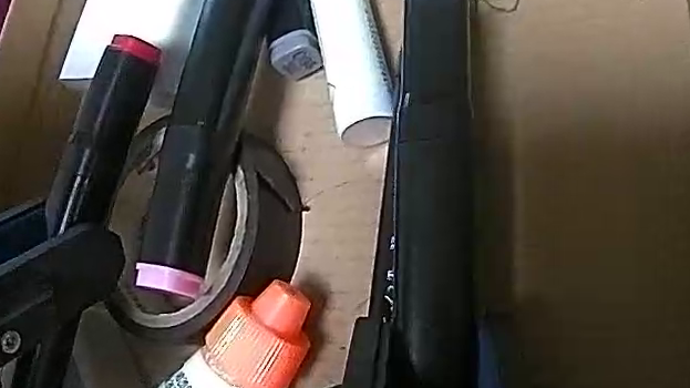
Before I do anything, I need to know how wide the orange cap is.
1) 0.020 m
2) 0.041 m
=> 1) 0.020 m
